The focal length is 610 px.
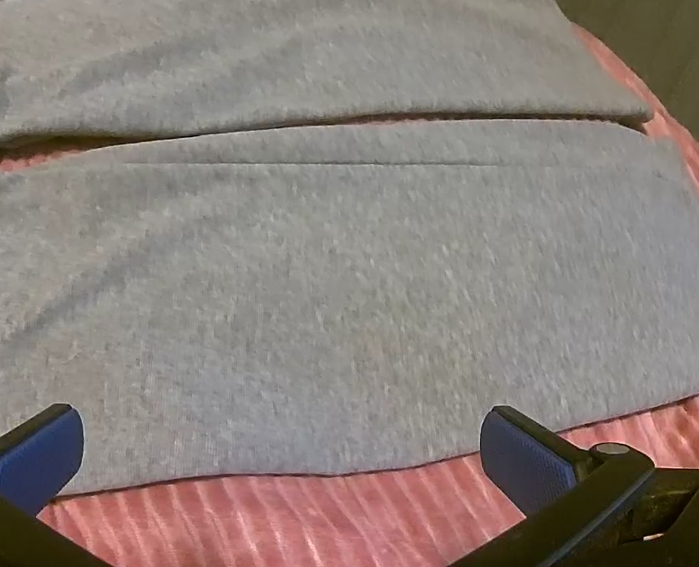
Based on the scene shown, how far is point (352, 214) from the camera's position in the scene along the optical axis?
0.393m

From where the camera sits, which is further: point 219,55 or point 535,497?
point 219,55

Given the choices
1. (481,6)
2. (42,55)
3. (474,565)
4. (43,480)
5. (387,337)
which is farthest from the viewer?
(481,6)

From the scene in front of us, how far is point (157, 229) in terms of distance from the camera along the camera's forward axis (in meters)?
0.355

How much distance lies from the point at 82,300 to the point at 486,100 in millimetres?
343

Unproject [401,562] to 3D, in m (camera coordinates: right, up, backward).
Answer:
(0.027, -0.133, -0.272)

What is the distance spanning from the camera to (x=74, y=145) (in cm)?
38.8

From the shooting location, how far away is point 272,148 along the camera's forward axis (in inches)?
15.95

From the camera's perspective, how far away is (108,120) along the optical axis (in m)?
0.388

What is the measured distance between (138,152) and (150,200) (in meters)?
0.038

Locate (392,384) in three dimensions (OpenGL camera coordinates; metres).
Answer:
(0.024, -0.055, -0.332)

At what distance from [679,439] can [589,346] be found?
88mm

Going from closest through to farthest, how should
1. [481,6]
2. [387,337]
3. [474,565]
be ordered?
[474,565]
[387,337]
[481,6]

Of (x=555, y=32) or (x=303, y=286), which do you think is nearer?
(x=303, y=286)

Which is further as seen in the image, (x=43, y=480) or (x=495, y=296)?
(x=495, y=296)

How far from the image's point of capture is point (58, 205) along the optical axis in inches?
13.82

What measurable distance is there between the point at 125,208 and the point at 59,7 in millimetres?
256

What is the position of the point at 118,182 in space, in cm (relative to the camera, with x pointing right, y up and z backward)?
(-14.4, 6.4, -36.5)

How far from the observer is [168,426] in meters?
0.281

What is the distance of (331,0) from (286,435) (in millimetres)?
396

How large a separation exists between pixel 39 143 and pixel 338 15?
0.278 meters

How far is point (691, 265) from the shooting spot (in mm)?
419

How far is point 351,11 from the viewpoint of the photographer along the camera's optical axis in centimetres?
51.3
